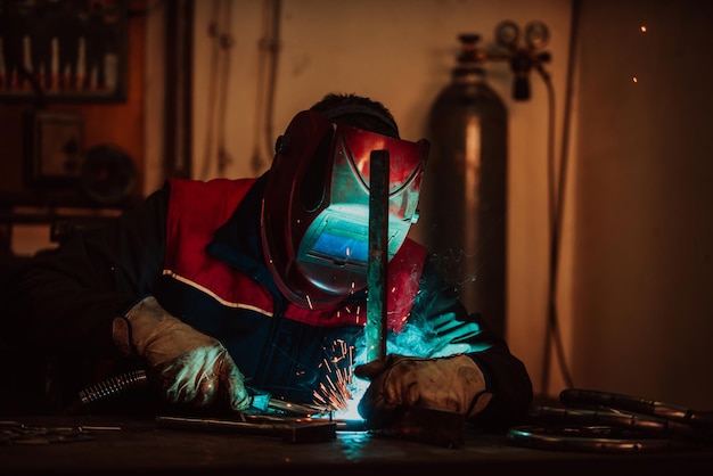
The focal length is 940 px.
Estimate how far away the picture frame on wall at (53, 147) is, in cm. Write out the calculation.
Edge pixels: (52, 111), (52, 184)
Physical span ≈ 31.6 cm
Apparent span = 184 - 111 = 73 px
Distance = focal length · physical span / apparent span = 940 · 31.6 / 73 = 406.9 cm
